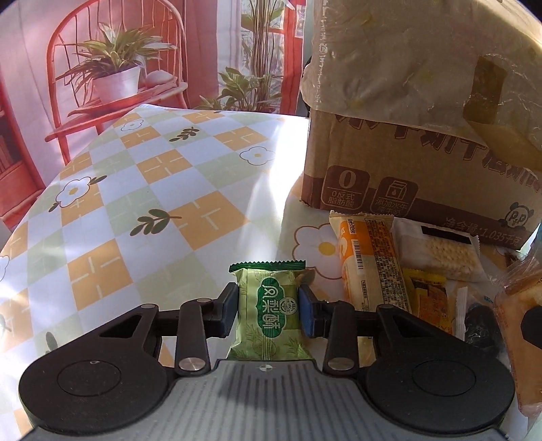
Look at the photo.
**Question:** Estimate the camera's range to pixel 334,167.
1. 58 mm 2. 32 mm 3. 104 mm 4. 186 mm
**Answer:** 4

**Question:** Any idea how far pixel 334,167 is from pixel 121,274?
1. 187 mm 2. 388 mm
**Answer:** 1

**Question:** Looking at this photo, what's the depth of pixel 329,93?
1. 77 mm 2. 144 mm
**Answer:** 2

